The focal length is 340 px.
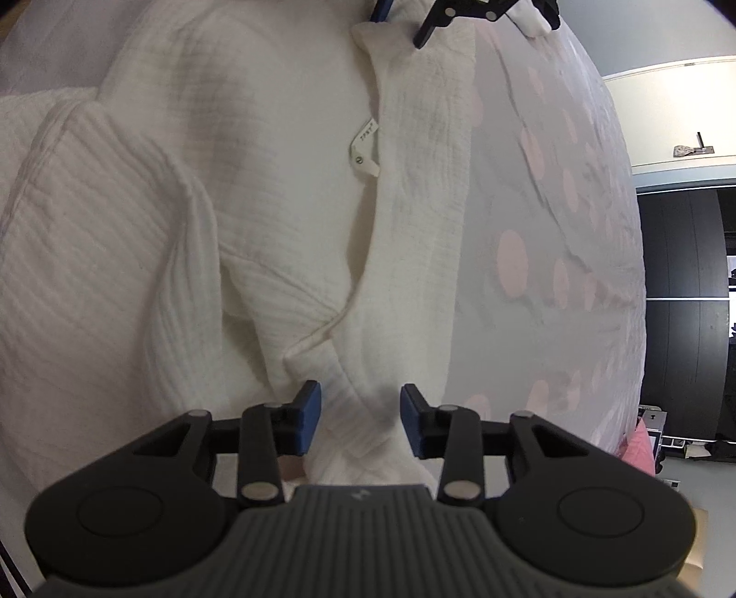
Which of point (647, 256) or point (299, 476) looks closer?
point (299, 476)

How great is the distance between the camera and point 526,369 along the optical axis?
357 millimetres

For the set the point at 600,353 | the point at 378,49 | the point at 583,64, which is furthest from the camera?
the point at 583,64

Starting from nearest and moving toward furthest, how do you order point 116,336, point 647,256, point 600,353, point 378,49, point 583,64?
point 116,336
point 378,49
point 600,353
point 583,64
point 647,256

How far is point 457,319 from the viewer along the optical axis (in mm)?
276

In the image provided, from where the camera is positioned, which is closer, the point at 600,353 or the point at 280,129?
the point at 280,129

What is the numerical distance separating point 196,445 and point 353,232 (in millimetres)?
160

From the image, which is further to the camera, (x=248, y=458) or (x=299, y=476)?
(x=299, y=476)

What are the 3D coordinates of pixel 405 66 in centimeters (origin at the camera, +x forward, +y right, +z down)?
(21.1, 3.2, -18.4)

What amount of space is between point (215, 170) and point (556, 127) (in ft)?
1.81

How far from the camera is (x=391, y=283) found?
0.21 meters

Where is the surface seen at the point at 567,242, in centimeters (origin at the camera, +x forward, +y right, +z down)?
(44.2, 30.5, -10.2)

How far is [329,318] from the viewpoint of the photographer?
0.540 feet

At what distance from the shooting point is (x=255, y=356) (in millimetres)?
160

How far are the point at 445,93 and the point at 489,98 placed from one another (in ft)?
0.44

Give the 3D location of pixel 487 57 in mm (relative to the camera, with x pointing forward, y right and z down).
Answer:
(324, 157, -317)

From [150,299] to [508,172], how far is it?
0.35 meters

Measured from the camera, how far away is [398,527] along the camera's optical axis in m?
0.05

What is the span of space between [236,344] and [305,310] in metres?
0.04

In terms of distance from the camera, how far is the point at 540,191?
0.39m

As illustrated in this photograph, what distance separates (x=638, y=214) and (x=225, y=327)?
1.56 m

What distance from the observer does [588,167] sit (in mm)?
556

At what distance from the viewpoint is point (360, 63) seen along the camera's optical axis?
0.21 m
